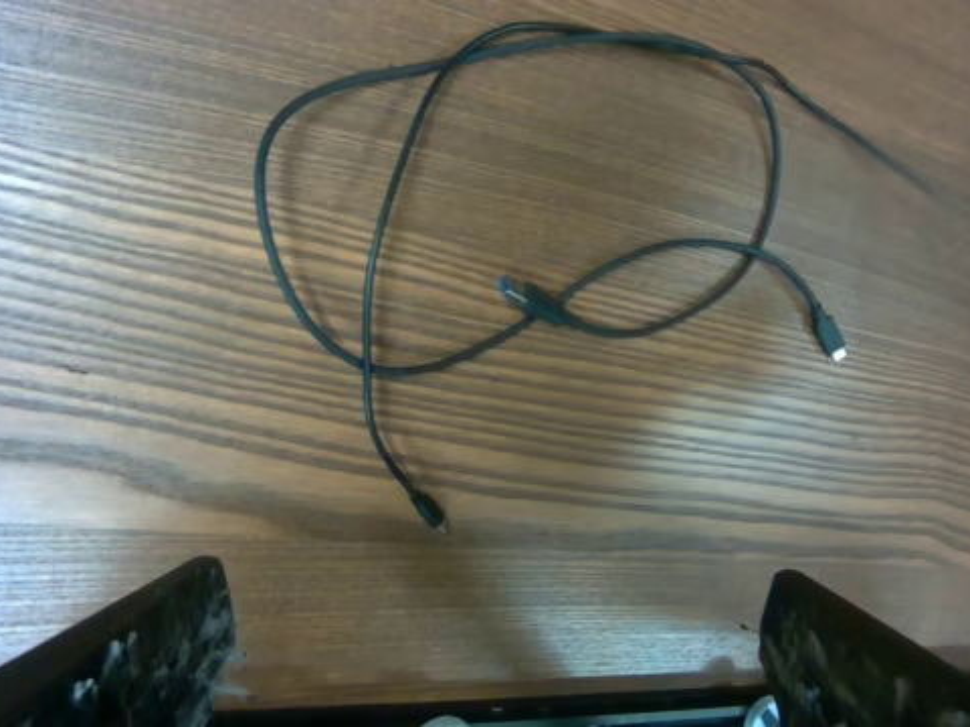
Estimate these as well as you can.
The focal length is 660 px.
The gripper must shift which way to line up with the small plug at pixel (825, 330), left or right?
right
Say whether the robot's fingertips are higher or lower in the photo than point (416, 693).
higher
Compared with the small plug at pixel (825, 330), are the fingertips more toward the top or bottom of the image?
bottom
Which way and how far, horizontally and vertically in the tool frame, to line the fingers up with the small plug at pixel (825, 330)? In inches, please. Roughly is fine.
right 8 inches / down 3 inches
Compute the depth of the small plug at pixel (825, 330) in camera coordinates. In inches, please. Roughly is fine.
15 inches
